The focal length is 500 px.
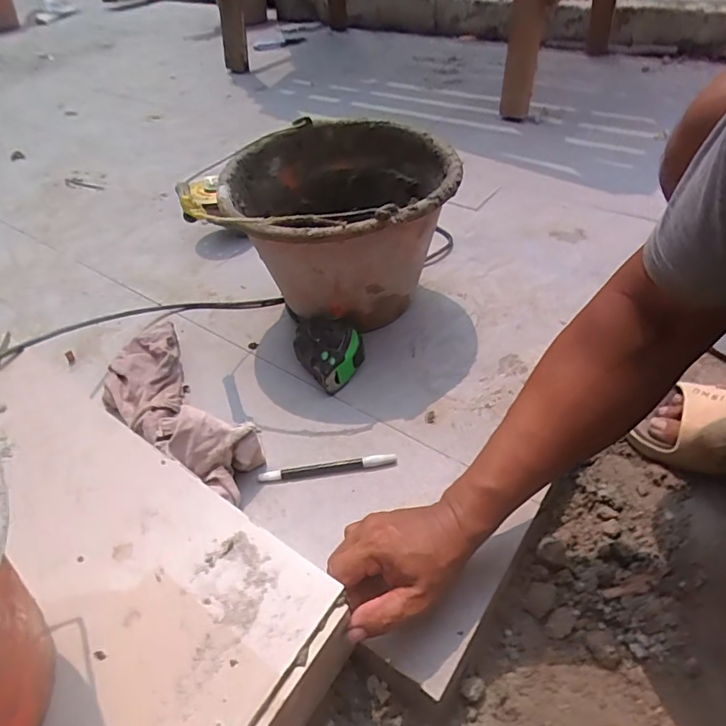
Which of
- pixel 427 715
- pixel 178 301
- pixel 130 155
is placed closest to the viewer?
pixel 427 715

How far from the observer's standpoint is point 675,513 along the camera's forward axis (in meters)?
0.541

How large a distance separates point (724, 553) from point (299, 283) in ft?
1.764

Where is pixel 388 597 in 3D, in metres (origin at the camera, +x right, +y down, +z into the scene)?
(0.019, 0.176, 0.375)

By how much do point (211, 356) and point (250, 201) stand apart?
8.13 inches

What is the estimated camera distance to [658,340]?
14.03 inches

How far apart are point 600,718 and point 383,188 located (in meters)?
0.634

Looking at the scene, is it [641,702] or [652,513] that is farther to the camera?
[652,513]

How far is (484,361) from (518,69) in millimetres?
816

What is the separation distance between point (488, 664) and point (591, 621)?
10.6 centimetres

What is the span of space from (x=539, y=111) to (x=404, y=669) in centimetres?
119.6

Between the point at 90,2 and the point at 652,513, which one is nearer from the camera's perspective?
the point at 652,513

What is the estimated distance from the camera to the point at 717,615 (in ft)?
1.534

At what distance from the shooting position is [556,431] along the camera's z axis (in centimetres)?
38.6

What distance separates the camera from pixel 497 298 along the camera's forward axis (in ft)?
2.346

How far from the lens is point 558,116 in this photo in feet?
3.793

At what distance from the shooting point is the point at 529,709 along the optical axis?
426 millimetres

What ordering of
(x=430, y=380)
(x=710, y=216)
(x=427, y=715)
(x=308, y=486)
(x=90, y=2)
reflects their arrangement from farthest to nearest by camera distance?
1. (x=90, y=2)
2. (x=430, y=380)
3. (x=308, y=486)
4. (x=427, y=715)
5. (x=710, y=216)

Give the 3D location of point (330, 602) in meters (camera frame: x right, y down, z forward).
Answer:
(-0.022, 0.165, 0.345)

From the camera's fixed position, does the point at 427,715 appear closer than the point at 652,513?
Yes

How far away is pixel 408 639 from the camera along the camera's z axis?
0.410 metres

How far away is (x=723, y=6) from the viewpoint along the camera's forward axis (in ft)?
4.305

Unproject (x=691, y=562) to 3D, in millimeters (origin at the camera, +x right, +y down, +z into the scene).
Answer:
(330, 200, 502)
